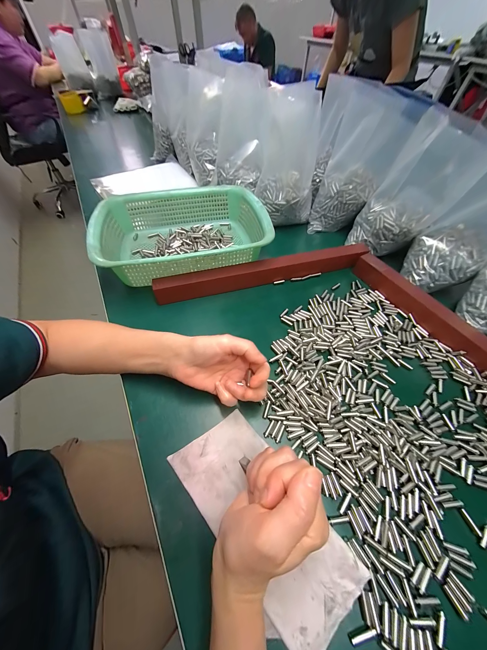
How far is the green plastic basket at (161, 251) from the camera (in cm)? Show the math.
Endpoints: (85, 245), (273, 227)
True size ≈ 36.6 cm
Size in pixels = √((273 - 85)² + (245 - 227)²) = 189 px
Focal length ≈ 220 px
Depth = focal length × true size / size in pixels = 220 × 36.6 / 189 = 42.6 cm
